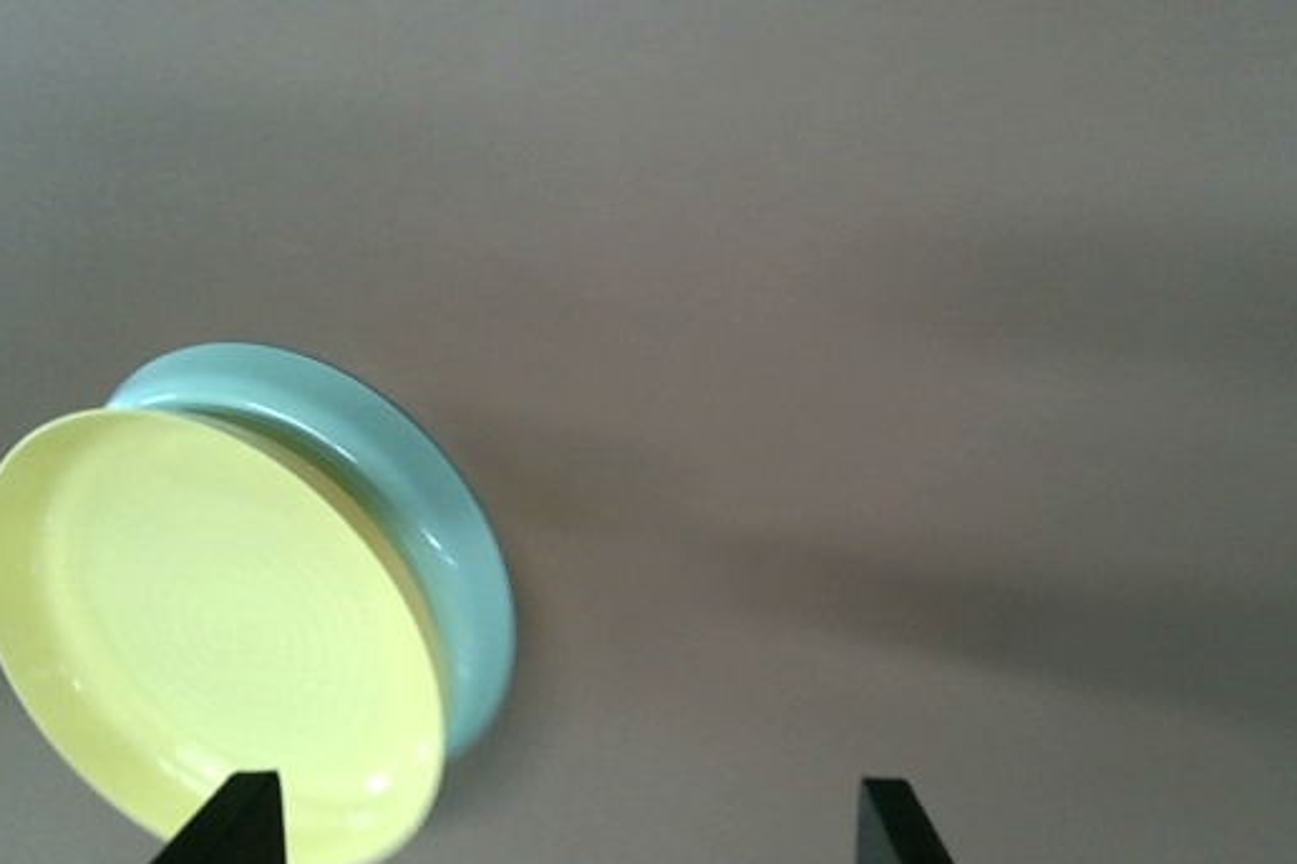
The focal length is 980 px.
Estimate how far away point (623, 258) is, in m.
0.279
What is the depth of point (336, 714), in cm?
34.5
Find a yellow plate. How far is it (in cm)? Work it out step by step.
Position in the image: (200, 618)
Opposite edges: (21, 442), (411, 832)
Span in pixels = sqrt((411 - 21)**2 + (832 - 442)**2) = 552 px
Physical span ~ 18.1 cm
Depth = focal length * physical span / span in pixels = 980 * 18.1 / 552 = 32.1 cm
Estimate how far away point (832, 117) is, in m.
0.252
